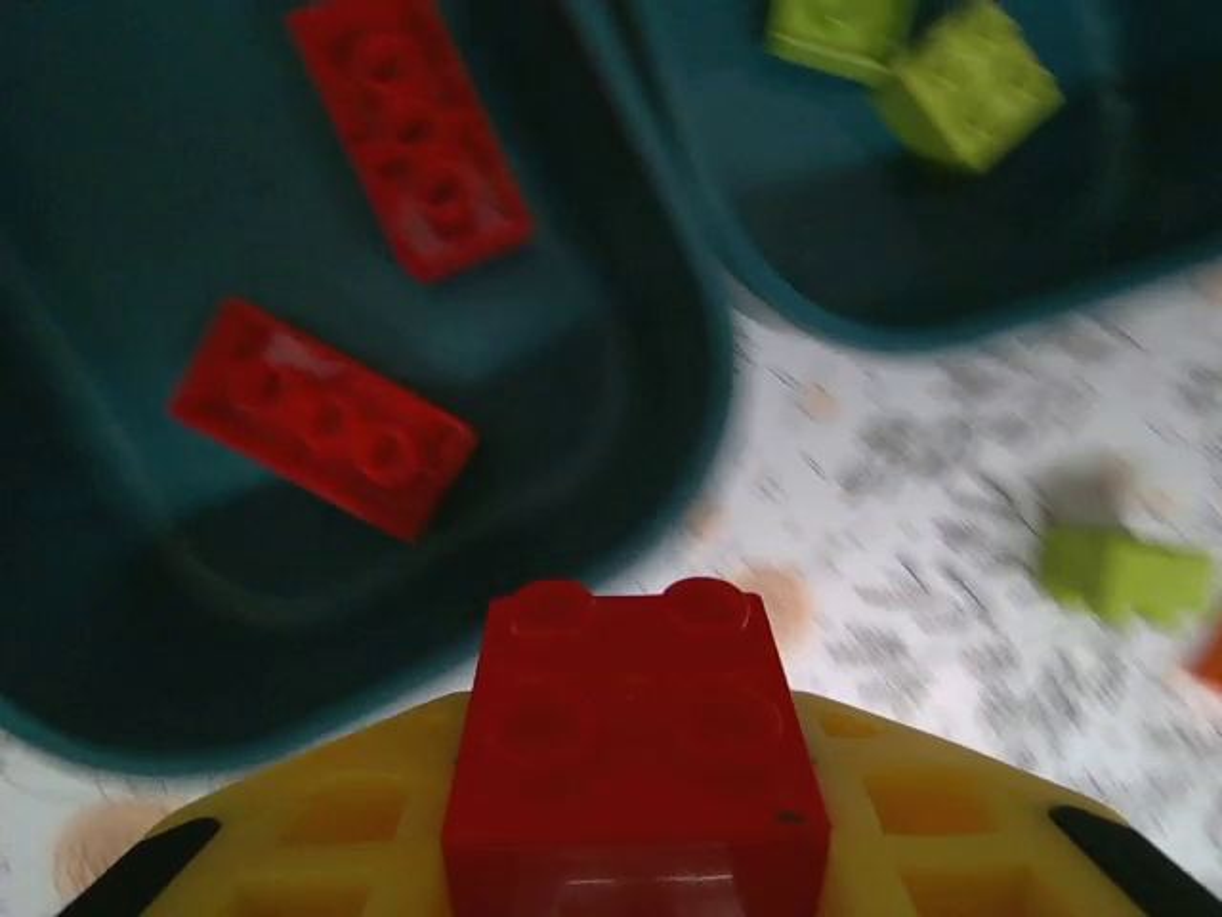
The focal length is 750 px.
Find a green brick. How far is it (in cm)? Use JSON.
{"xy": [965, 96], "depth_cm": 19.4}
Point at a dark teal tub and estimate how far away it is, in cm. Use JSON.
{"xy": [201, 619], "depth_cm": 19.2}
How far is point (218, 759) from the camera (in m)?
0.141
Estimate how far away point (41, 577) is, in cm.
16.1
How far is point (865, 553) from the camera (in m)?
0.222
